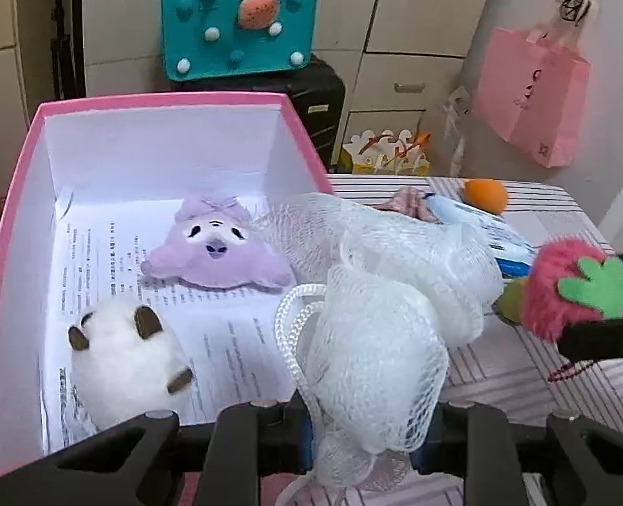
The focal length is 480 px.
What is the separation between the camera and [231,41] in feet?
2.778

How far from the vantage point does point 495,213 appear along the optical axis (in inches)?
19.32

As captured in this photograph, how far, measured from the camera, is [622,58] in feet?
2.628

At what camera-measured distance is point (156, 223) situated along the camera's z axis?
0.404 m

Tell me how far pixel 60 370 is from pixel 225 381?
11.6 centimetres

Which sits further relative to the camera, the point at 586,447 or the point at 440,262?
the point at 440,262

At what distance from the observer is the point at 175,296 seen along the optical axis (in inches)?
13.94

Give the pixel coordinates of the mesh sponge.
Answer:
(378,316)

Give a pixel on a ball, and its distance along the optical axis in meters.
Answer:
[484,194], 0.487 meters

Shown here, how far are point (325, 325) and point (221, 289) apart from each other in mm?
269

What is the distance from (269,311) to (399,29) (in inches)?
41.58

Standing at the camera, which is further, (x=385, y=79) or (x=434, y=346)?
(x=385, y=79)

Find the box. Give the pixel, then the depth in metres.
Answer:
(139, 285), 0.356 metres

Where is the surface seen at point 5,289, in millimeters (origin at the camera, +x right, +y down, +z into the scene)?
(-168, 18, 224)

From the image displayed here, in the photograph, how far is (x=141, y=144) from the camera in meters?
0.374

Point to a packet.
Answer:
(488, 233)

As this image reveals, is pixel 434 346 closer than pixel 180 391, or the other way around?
pixel 434 346

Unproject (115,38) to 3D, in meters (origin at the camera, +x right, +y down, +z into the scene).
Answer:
(-0.435, -0.465, 0.917)

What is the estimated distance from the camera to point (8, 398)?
0.199m

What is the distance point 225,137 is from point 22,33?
3.034 feet

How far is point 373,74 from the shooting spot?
4.090 feet
